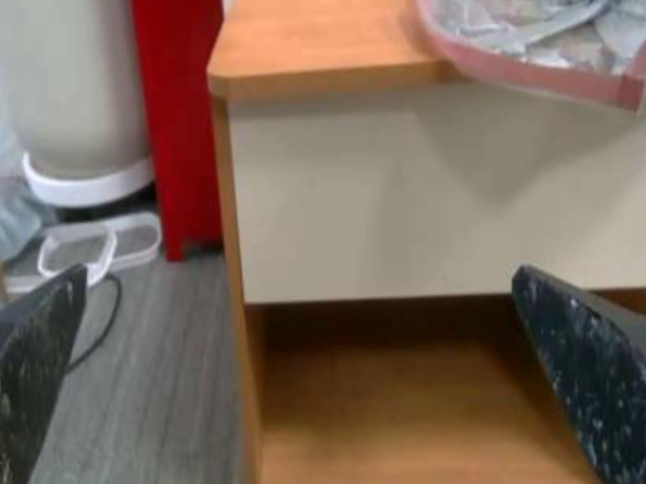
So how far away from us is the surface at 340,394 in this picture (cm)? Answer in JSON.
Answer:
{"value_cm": 67.9}
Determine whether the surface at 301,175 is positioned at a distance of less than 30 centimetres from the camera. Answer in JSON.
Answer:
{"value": false}
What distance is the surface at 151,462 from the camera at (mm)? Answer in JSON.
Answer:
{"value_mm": 680}
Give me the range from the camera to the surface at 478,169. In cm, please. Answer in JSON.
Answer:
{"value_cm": 42.0}
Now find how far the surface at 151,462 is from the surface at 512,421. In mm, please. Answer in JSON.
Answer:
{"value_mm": 468}
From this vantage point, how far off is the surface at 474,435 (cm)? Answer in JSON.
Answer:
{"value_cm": 64.0}
